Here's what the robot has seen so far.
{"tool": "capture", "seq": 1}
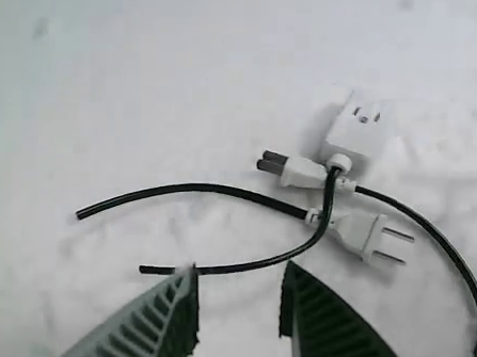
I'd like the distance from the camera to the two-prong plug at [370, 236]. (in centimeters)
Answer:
Somewhere near 21.6 cm.
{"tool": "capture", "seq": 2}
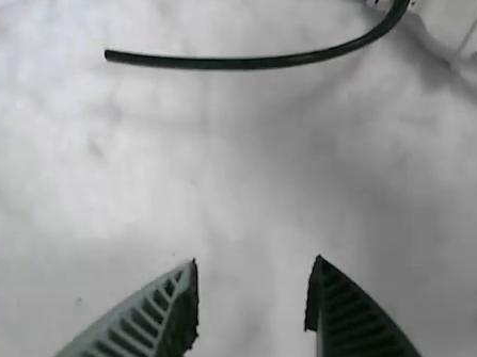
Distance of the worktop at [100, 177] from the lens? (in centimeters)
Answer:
Maybe 13.3 cm.
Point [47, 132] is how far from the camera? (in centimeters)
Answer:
That's 13.5 cm.
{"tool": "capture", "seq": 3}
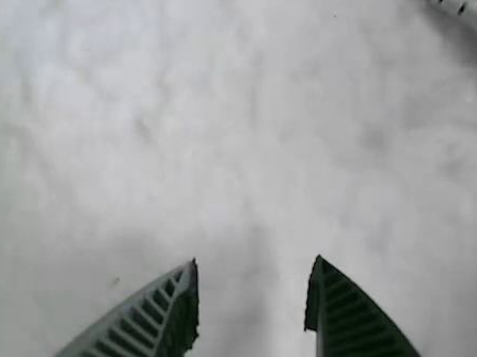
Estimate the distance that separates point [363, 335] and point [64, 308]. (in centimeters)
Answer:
About 7.6 cm apart.
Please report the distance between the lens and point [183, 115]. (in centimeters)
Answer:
Depth: 13.4 cm.
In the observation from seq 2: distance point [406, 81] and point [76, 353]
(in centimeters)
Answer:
approx 10.9 cm
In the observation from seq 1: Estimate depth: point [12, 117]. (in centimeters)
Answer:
25.6 cm from the camera.
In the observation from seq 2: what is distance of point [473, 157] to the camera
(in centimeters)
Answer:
It's 13.5 cm away.
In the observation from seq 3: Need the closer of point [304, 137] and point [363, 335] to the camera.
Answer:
Should be point [363, 335].
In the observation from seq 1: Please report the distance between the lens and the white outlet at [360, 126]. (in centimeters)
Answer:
24.4 cm.
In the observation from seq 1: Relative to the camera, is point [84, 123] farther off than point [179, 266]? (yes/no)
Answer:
Yes.
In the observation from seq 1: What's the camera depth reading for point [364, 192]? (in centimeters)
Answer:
Roughly 22.6 cm from the viewpoint.
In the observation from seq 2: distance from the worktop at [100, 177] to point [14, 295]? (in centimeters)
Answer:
3.9 cm or so.
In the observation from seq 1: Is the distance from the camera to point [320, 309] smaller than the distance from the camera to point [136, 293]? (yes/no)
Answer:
Yes.
